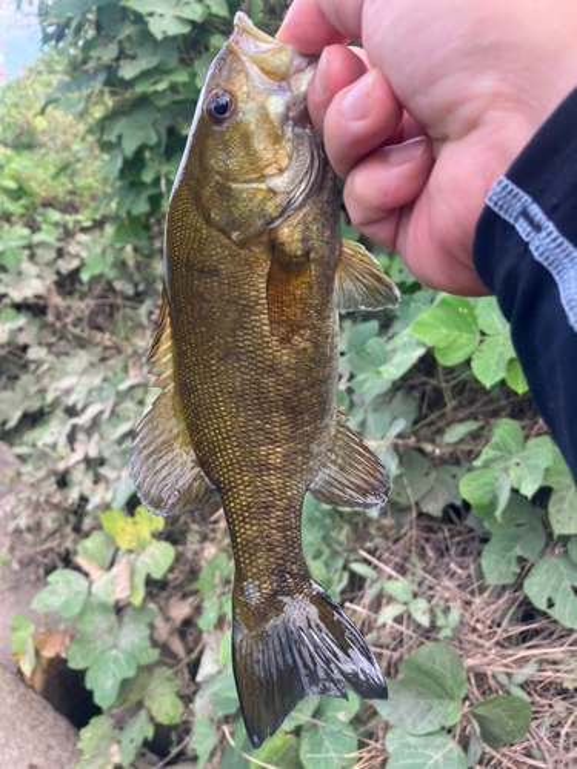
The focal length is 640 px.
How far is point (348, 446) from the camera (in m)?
0.37
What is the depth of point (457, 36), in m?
0.28
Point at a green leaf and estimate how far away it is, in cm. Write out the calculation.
Location: (426, 691)
Opposite edges: (400, 728), (454, 652)
Span in pixels = sqrt((454 - 400)^2 + (728 - 652)^2) = 93 px
True span: about 7.0 cm
Depth = focal length * true span / span in pixels = 640 * 7.0 / 93 = 48.2 cm
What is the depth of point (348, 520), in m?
0.65
